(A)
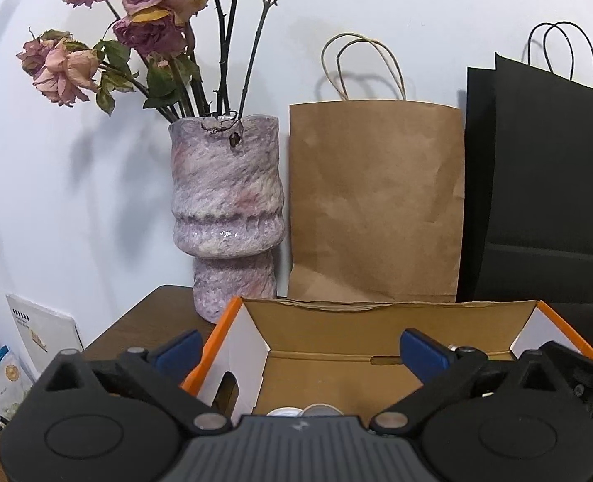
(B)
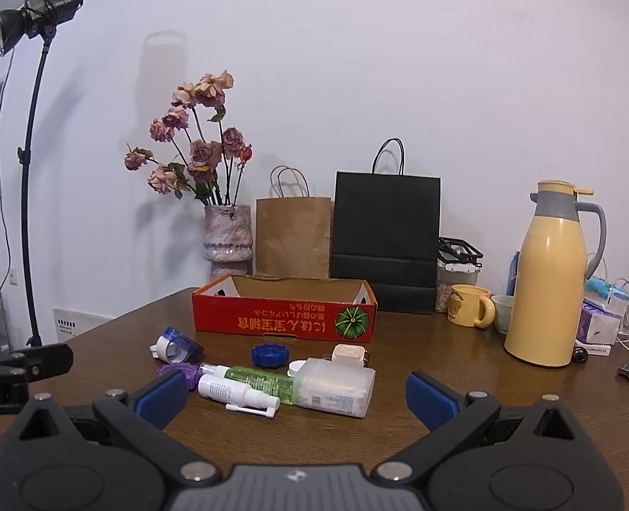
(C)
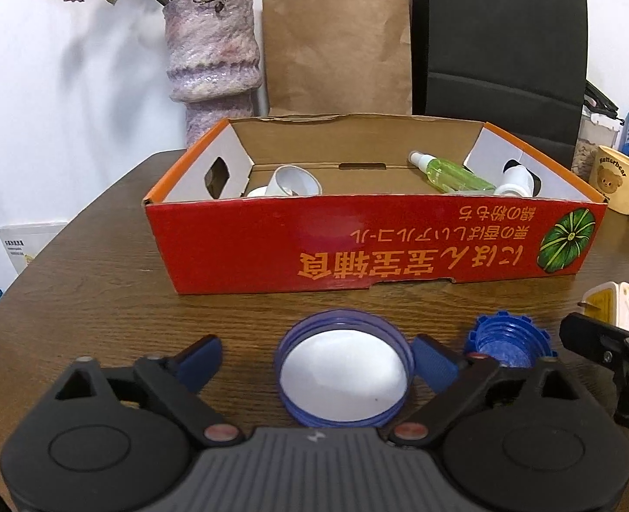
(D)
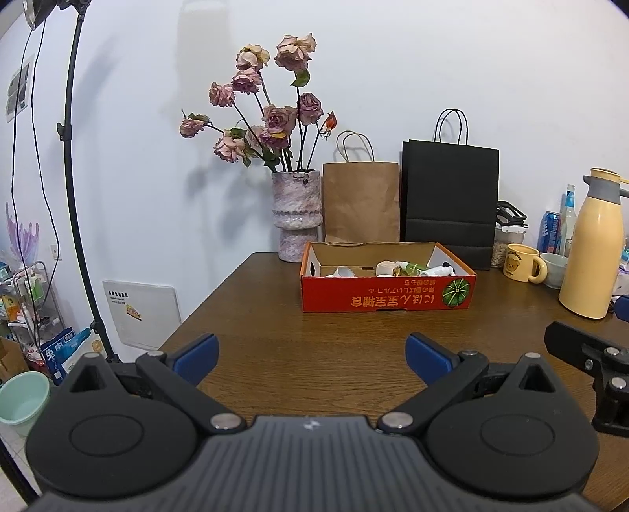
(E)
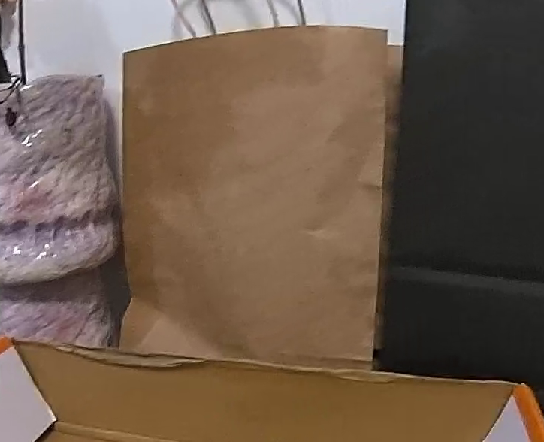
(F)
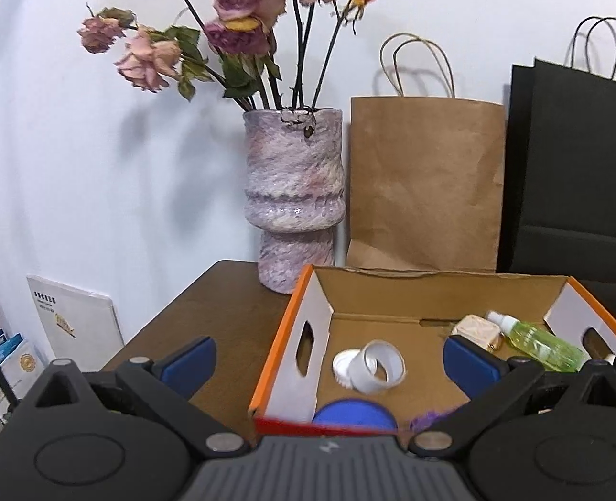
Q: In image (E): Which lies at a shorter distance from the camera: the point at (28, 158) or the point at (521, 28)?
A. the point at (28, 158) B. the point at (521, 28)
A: B
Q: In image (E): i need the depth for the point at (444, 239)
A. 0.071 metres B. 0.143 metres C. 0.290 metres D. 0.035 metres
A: C
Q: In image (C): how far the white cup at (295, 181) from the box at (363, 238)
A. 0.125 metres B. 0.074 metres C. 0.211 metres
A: A
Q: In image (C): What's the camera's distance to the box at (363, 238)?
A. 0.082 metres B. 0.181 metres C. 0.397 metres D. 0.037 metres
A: B
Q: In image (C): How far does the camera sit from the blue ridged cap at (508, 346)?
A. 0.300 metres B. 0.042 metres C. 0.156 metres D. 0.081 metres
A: C
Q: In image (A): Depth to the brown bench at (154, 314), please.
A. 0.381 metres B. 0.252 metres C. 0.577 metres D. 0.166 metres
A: A
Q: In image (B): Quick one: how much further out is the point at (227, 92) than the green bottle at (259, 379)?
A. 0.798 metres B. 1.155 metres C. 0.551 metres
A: C
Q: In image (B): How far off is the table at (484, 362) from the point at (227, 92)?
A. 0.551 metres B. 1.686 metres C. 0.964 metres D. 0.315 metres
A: C
